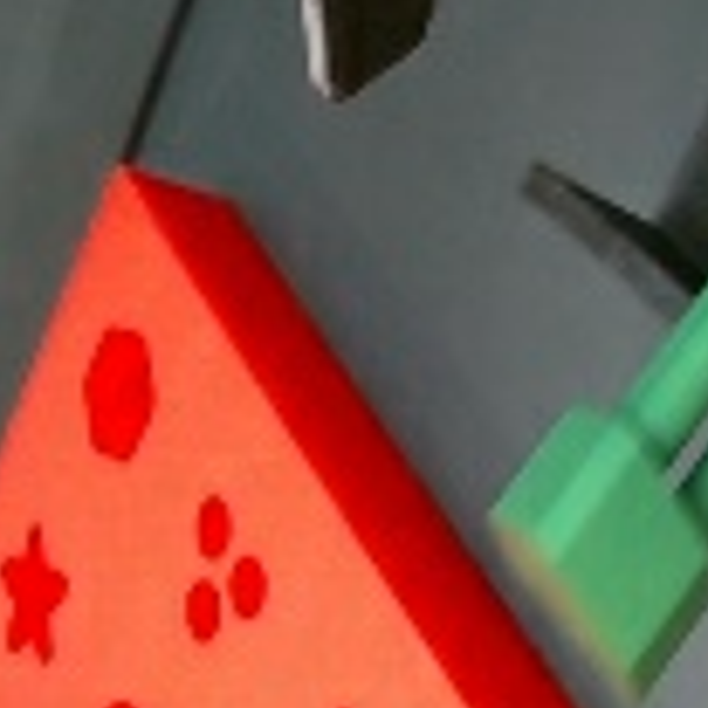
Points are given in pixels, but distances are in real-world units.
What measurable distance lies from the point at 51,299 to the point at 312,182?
134 mm

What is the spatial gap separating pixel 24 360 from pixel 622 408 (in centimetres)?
32.9

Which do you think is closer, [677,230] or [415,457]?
[677,230]

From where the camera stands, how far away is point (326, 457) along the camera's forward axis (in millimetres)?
330

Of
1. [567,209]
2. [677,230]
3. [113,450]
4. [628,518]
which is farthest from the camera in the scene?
[113,450]

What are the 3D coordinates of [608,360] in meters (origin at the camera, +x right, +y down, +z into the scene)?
(0.076, 0.001, 0.316)

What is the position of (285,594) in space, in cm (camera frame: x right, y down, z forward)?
(-2.0, 5.4, 32.4)

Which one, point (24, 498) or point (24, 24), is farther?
point (24, 24)

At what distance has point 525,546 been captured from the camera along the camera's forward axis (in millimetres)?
208

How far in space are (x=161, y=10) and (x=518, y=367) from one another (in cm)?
18.9

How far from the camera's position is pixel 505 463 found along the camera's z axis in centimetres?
33.7

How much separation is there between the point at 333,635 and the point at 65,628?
12.3cm

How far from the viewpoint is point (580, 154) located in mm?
327

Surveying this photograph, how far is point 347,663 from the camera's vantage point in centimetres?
30.8

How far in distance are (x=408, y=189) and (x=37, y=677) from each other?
0.612 ft

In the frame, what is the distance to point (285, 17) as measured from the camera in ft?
1.345

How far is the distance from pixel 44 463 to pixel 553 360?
188 millimetres

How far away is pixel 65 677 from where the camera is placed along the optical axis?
15.28 inches

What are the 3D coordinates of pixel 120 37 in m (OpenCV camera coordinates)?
(-0.088, -0.090, 0.439)

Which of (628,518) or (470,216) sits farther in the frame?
(470,216)

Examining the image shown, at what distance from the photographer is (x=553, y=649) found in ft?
1.054

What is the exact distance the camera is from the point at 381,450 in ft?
1.167

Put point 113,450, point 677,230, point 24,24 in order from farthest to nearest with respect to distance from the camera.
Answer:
point 24,24 > point 113,450 > point 677,230
